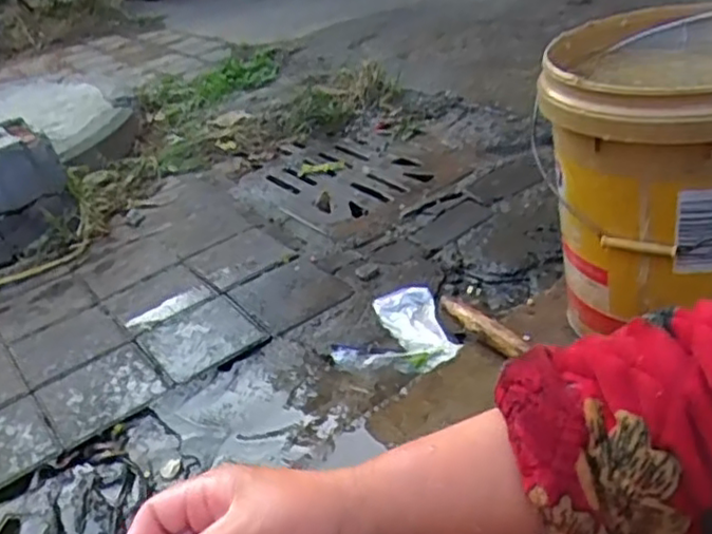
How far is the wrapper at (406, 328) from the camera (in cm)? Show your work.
Endpoints: (332, 346), (462, 346)
True span ~ 23.0 cm
Span in the image = 462 - 332 = 130 px
Focal length ~ 700 px
Depth = focal length * true span / span in the image = 700 * 23.0 / 130 = 123.8 cm
